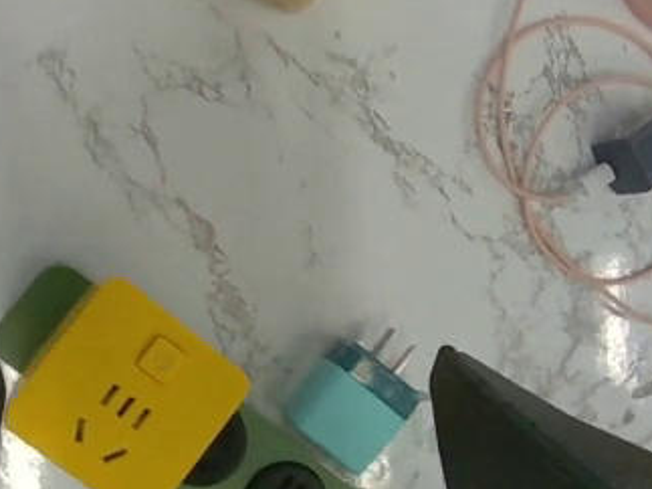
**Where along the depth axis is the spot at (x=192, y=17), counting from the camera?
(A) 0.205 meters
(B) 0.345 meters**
(B) 0.345 meters

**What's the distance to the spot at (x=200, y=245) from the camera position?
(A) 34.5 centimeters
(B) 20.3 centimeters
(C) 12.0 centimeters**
(A) 34.5 centimeters

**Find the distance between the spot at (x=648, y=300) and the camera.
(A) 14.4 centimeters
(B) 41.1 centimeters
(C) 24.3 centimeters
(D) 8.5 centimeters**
(B) 41.1 centimeters

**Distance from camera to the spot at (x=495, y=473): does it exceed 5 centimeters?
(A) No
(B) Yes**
(B) Yes

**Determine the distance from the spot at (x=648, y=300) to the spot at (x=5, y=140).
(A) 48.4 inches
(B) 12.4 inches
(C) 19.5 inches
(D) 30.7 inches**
(B) 12.4 inches

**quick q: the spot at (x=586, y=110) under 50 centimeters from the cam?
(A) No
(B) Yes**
(B) Yes

